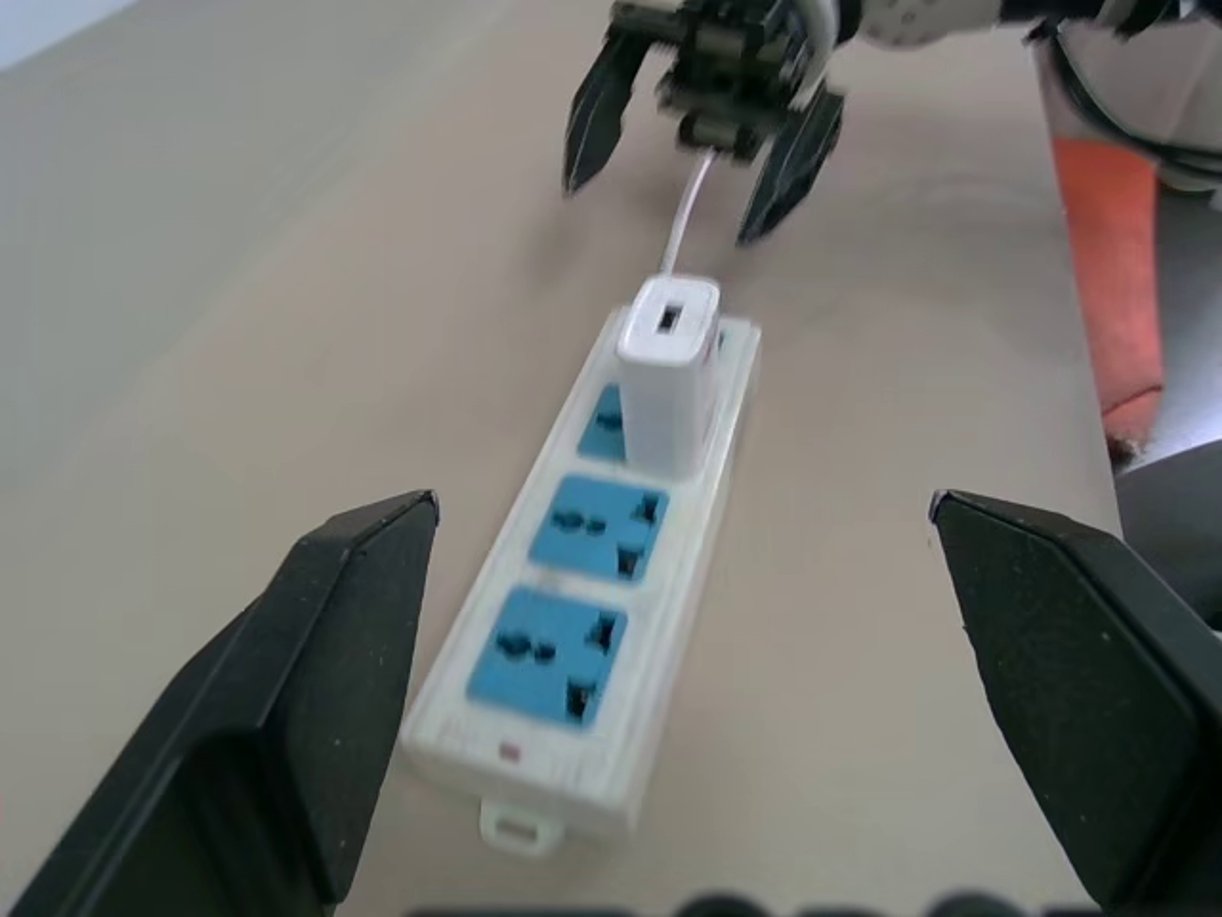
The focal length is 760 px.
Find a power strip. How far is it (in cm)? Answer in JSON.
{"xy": [537, 715], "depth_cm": 18.2}
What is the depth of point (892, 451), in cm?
26.7
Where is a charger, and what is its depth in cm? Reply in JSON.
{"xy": [669, 339], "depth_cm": 20.1}
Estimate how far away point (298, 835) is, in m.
0.064
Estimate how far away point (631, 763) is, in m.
0.176
